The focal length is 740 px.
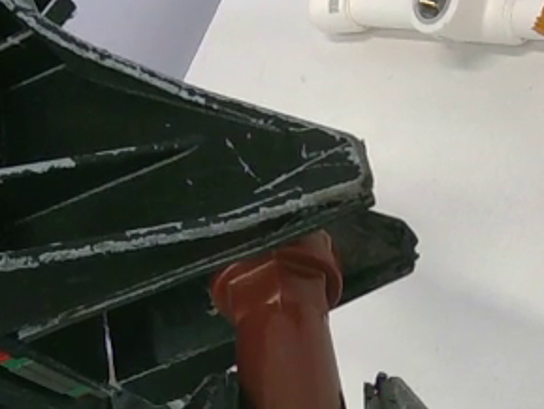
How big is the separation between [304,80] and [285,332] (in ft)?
1.505

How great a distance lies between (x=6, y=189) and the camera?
0.496ft

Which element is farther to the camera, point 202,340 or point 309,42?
point 309,42

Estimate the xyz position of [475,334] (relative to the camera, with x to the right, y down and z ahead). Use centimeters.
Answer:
(10.7, 6.8, 37.7)

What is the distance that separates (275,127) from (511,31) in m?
0.308

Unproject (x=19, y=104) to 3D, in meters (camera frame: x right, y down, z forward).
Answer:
(-0.056, -0.022, 0.173)

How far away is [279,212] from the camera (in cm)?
13.9

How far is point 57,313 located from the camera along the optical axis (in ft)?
0.484

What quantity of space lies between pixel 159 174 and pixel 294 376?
53mm

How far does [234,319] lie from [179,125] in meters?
0.042

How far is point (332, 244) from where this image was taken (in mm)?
158

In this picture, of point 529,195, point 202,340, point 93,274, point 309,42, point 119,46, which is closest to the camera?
point 93,274

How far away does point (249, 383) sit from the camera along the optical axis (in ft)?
0.416

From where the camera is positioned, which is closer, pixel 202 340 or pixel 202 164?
pixel 202 164

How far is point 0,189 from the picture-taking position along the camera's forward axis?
5.93 inches

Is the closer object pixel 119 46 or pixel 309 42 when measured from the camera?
pixel 309 42

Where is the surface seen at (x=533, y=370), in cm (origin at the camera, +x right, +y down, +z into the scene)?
(12.8, 8.1, 34.6)

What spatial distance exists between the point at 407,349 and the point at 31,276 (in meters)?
0.302

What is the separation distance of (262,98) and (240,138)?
1.516ft

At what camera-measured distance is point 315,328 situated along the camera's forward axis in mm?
134

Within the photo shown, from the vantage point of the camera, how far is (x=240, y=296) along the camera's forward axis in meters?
0.143

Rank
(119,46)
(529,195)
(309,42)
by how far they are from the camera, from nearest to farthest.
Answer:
1. (529,195)
2. (309,42)
3. (119,46)

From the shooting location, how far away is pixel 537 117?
403 mm
